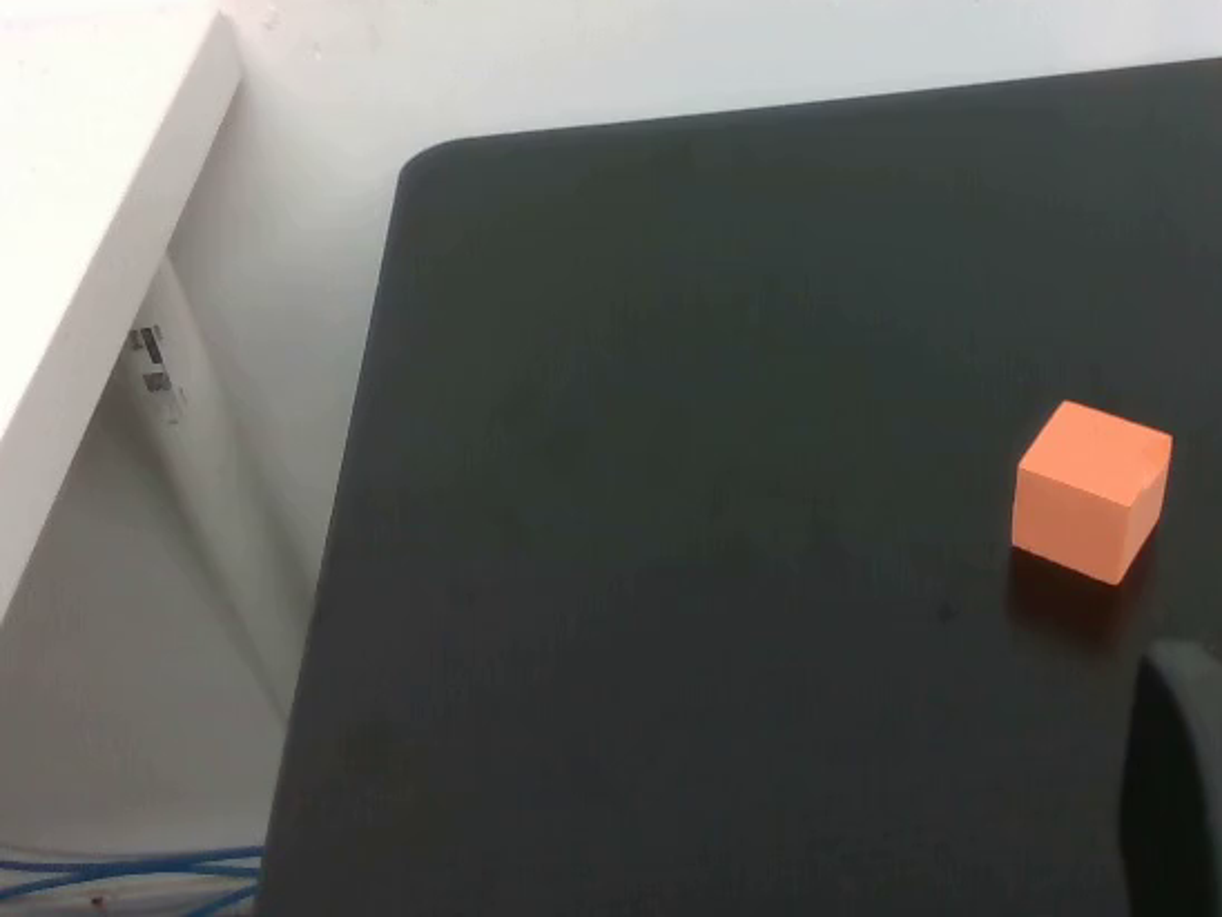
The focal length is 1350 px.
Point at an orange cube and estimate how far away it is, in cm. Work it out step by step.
Pixel: (1093, 476)
Edge pixels: (1063, 562), (1115, 417)
Size in pixels = sqrt((1115 - 1063)^2 + (562 - 417)^2) = 154 px
Physical size: about 4.9 cm
Distance = focal length * physical size / size in pixels = 1350 * 4.9 / 154 = 43.0 cm
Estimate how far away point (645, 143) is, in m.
0.659
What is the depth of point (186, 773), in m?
0.978
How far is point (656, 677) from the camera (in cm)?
41.4
